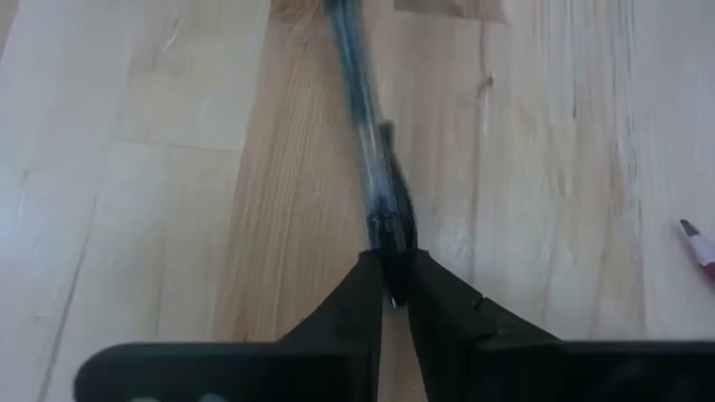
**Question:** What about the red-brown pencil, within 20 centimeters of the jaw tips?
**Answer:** Yes

